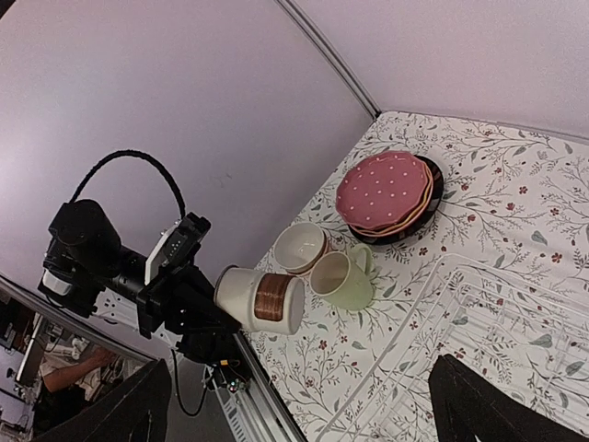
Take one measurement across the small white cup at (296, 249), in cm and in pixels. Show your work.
Actual size ≈ 11.2 cm
Opposite edges: (281, 266), (318, 227)
Size in the image = √((318 − 281)² + (266 − 227)²) = 54 px
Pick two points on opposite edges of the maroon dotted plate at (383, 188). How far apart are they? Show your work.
Actual size ≈ 19.4 cm
Opposite edges: (343, 219), (420, 160)
Size in the image = √((420 − 343)² + (219 − 160)²) = 97 px
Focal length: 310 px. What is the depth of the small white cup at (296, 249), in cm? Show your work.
Depth = focal length × actual size ÷ size in the image = 310 × 11.2 ÷ 54 = 64.3 cm
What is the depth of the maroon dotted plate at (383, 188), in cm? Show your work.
Depth = focal length × actual size ÷ size in the image = 310 × 19.4 ÷ 97 = 62.0 cm
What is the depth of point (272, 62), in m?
0.739
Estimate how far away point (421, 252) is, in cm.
52.4
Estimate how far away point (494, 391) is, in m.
0.064
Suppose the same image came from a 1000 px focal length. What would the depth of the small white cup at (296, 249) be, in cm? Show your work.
Depth = focal length × actual size ÷ size in the image = 1000 × 11.2 ÷ 54 = 207.4 cm
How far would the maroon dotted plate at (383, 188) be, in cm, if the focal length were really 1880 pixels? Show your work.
Depth = focal length × actual size ÷ size in the image = 1880 × 19.4 ÷ 97 = 376.0 cm
